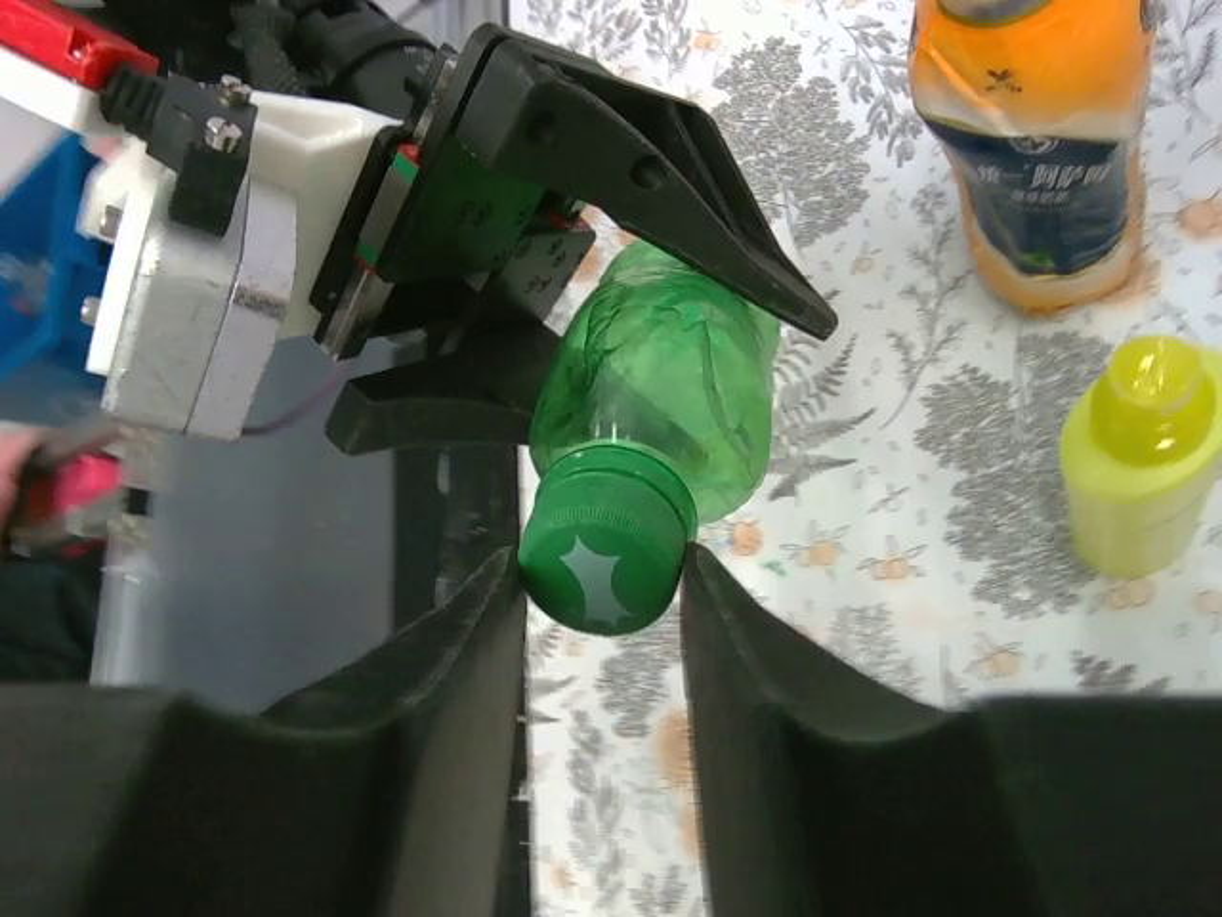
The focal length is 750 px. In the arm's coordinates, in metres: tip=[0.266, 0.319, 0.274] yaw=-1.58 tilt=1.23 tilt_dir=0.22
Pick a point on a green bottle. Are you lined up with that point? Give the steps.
Green bottle: pixel (652, 434)
Spot straight below the gripper: (604, 563)
Offset right in the picture ≈ 0.005 m
Offset up in the picture ≈ 0.030 m
Picture right, in the arm's axes = (cos(yaw), sin(yaw)) = (cos(-1.58), sin(-1.58)) = (-0.009, -1.000)
Picture up, in the arm's axes = (-sin(yaw), cos(yaw)) = (1.000, -0.009)
Move = offset right × picture right + offset up × picture up = 0.005 × (-0.009, -1.000) + 0.030 × (1.000, -0.009) = (0.030, -0.005) m
New position = tip + move = (0.266, 0.319) + (0.030, -0.005) = (0.296, 0.314) m
Length of the move = √(0.030² + (-0.005)²) = 0.030 m
Lined up (within 0.02 m)? 0.030 ≥ 0.02, so no
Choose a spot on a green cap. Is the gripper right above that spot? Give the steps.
Green cap: pixel (613, 520)
Spot straight below the gripper: (604, 563)
Offset right in the picture ≈ 0.012 m
Offset up in the picture ≈ 0.004 m
Picture right, in the arm's axes = (cos(yaw), sin(yaw)) = (cos(-1.58), sin(-1.58)) = (-0.009, -1.000)
Picture up, in the arm's axes = (-sin(yaw), cos(yaw)) = (1.000, -0.009)
Move = offset right × picture right + offset up × picture up = 0.012 × (-0.009, -1.000) + 0.004 × (1.000, -0.009) = (0.004, -0.012) m
New position = tip + move = (0.266, 0.319) + (0.004, -0.012) = (0.270, 0.307) m
Length of the move = √(0.004² + (-0.012)²) = 0.013 m
Lined up (within 0.02 m)? 0.013 < 0.02, so yes
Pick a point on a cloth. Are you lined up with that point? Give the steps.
Cloth: pixel (909, 545)
Spot straight below the gripper: (604, 563)
Offset right in the picture ≈ 0.009 m
Offset up in the picture ≈ 0.044 m
Picture right, in the arm's axes = (cos(yaw), sin(yaw)) = (cos(-1.58), sin(-1.58)) = (-0.009, -1.000)
Picture up, in the arm's axes = (-sin(yaw), cos(yaw)) = (1.000, -0.009)
Move = offset right × picture right + offset up × picture up = 0.009 × (-0.009, -1.000) + 0.044 × (1.000, -0.009) = (0.044, -0.009) m
New position = tip + move = (0.266, 0.319) + (0.044, -0.009) = (0.310, 0.310) m
Length of the move = √(0.044² + (-0.009)²) = 0.045 m
Lined up (within 0.02 m)? 0.045 ≥ 0.02, so no
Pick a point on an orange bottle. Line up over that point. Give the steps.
Orange bottle: pixel (1028, 86)
Spot straight below the gripper: (604, 563)
Offset right in the picture ≈ 0.088 m
Offset up in the picture ≈ 0.134 m
Picture right, in the arm's axes = (cos(yaw), sin(yaw)) = (cos(-1.58), sin(-1.58)) = (-0.009, -1.000)
Picture up, in the arm's axes = (-sin(yaw), cos(yaw)) = (1.000, -0.009)
Move = offset right × picture right + offset up × picture up = 0.088 × (-0.009, -1.000) + 0.134 × (1.000, -0.009) = (0.133, -0.089) m
New position = tip + move = (0.266, 0.319) + (0.133, -0.089) = (0.399, 0.230) m
Length of the move = √(0.133² + (-0.089)²) = 0.160 m
Lined up already (within 0.02 m)? 0.160 ≥ 0.02, so no
